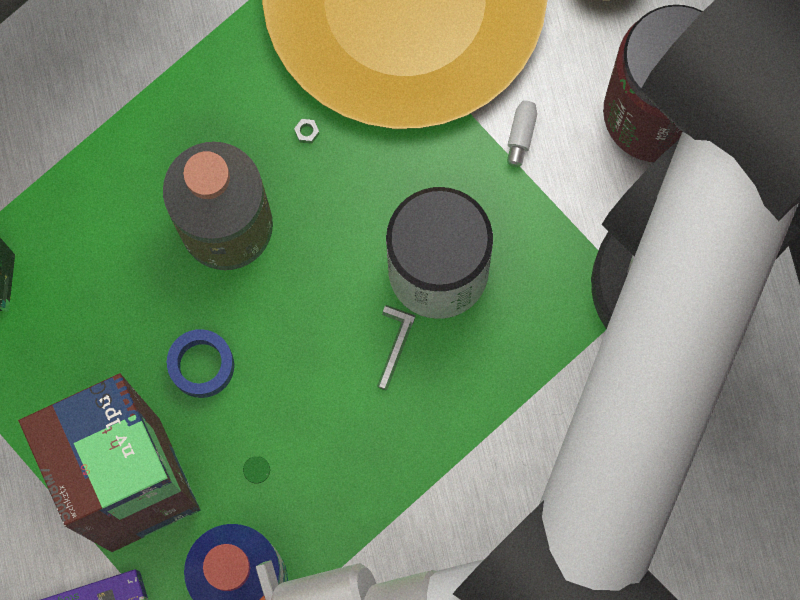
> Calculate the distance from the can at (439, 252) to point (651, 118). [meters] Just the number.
0.17
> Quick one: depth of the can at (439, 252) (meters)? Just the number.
1.48
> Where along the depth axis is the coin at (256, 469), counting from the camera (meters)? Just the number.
1.56
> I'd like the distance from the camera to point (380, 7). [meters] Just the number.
1.63
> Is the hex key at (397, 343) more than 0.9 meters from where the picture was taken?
yes
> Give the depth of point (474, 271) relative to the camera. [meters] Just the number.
1.48
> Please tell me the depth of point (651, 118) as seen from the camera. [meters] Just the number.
1.50
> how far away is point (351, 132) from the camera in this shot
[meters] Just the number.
1.62
